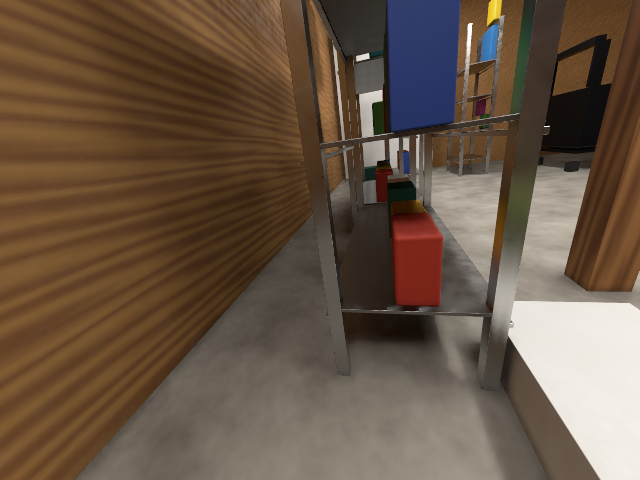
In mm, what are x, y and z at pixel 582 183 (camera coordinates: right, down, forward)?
(2777, -598, 2564)

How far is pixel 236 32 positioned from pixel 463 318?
2.031m

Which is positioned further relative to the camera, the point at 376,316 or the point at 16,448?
the point at 376,316

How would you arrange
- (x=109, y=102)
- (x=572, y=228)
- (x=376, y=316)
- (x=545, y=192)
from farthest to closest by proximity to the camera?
1. (x=545, y=192)
2. (x=572, y=228)
3. (x=376, y=316)
4. (x=109, y=102)

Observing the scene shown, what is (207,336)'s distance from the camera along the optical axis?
3.699ft

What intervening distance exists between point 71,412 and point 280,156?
74.14 inches

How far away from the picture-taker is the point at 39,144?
0.618 meters

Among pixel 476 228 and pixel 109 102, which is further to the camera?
pixel 476 228

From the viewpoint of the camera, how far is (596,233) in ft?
3.261

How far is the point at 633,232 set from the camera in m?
0.935

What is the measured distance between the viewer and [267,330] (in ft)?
3.637

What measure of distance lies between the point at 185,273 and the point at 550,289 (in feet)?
5.347

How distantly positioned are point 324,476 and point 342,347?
0.307m

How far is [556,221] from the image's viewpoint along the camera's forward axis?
1.770 metres

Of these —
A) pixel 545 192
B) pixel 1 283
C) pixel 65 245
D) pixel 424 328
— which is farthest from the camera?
pixel 545 192

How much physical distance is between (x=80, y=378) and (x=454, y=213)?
8.378 ft

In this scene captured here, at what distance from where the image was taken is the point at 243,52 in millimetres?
1579

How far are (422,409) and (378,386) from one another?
137 millimetres

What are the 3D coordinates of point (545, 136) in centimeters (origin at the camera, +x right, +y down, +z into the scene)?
(331.3, -152.1, 356.1)

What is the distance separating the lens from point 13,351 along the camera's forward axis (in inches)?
22.05

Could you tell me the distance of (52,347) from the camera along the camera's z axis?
2.050 feet

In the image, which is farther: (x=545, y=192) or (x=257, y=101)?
(x=545, y=192)

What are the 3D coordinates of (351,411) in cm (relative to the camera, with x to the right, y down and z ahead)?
(9.4, 51.2, 72.3)
